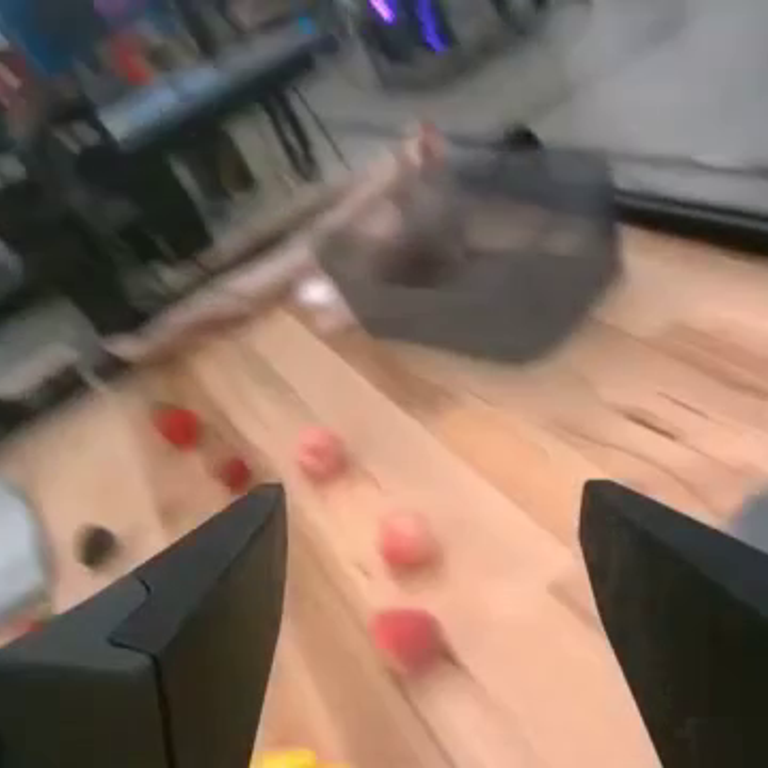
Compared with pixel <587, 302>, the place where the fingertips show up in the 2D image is lower.
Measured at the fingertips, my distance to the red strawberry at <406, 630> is 20.4 cm.
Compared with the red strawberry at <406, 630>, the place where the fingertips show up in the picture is higher.
